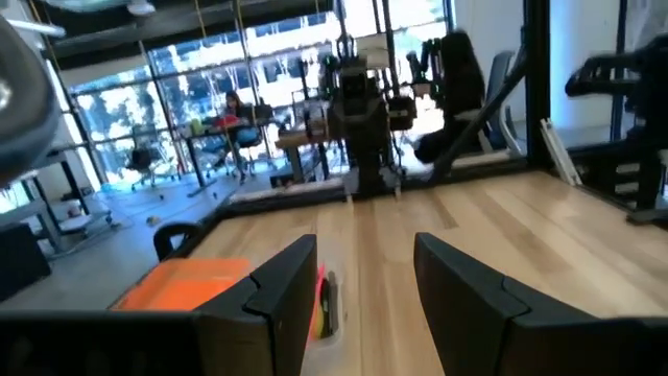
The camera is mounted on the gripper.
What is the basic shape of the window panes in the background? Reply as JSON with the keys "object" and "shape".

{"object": "window panes", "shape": "rectangular"}

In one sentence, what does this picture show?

A robot gripper's two black fingers point over a light wooden tabletop with an orange item and a clear container of pens or similar sticks on it, with robotic equipment and a person at a desk by large windows in the blurry background.

How far in the gripper's pointing direction does the point located at (182, 284) lie beyond the fingertips?

30.1 cm.

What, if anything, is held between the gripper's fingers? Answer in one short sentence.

The gripper is holding nothing.

